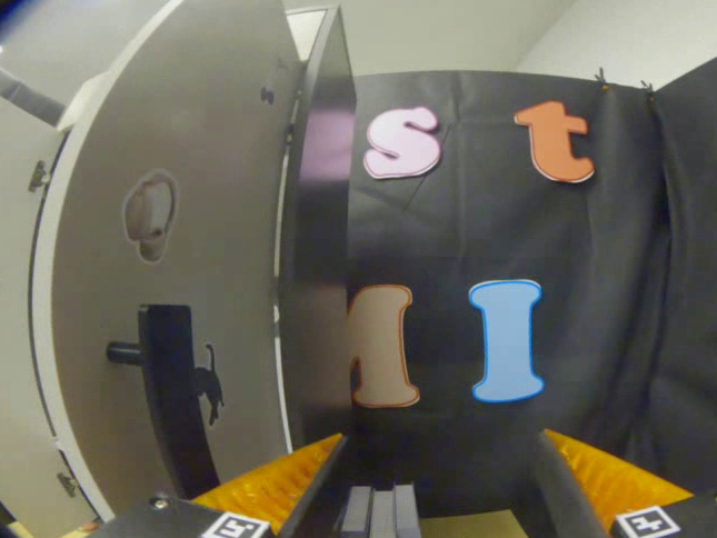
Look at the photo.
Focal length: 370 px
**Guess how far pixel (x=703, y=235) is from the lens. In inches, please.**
20.8 in.

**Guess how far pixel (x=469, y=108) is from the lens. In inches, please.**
33.1 in.

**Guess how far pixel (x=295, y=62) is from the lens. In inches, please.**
14.4 in.

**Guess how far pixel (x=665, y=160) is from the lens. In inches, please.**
25.6 in.

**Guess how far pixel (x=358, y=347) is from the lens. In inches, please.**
31.1 in.

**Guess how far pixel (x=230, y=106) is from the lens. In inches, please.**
10.1 in.

